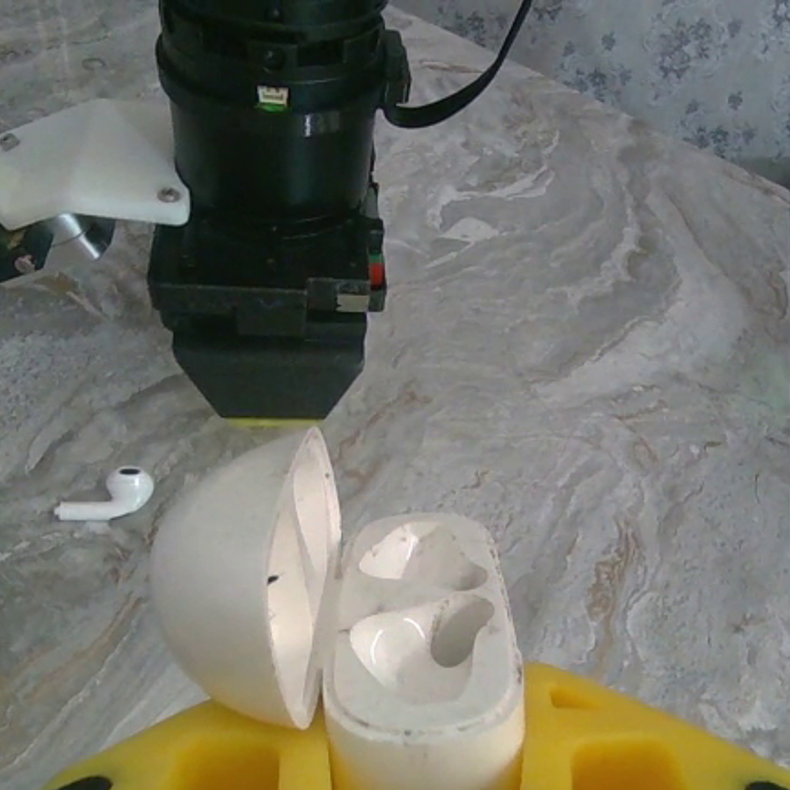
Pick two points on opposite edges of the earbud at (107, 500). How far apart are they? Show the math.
Actual size ≈ 2.9 cm
Endpoints: (74, 521), (149, 476)
Size in pixels = sqrt((149 - 74)^2 + (521 - 476)^2) = 87 px
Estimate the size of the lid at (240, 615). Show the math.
Actual size ≈ 2.8 cm
Endpoints: (233, 707), (253, 449)
Size in pixels = sqrt((253 - 233)^2 + (707 - 449)^2) = 259 px
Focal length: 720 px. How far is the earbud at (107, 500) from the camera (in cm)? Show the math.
Distance = focal length * actual size / size in pixels = 720 * 2.9 / 87 = 24.0 cm
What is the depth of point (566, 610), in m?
0.277
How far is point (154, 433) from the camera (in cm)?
27.4
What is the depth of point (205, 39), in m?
0.167
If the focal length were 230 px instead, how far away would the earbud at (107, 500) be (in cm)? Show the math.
Distance = focal length * actual size / size in pixels = 230 * 2.9 / 87 = 7.7 cm
